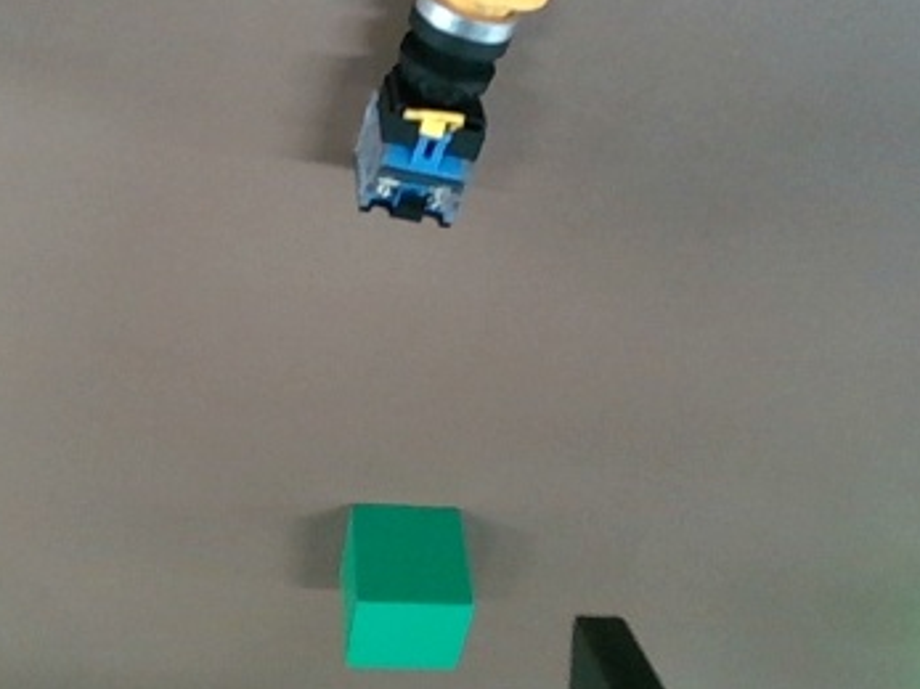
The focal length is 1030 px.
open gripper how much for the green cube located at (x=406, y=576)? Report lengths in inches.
2
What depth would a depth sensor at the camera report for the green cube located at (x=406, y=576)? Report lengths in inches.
17
